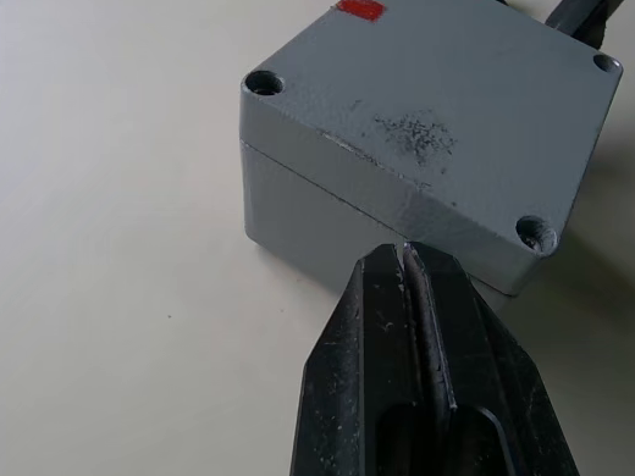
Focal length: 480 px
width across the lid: 6.9 cm.
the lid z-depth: 11.0 cm.
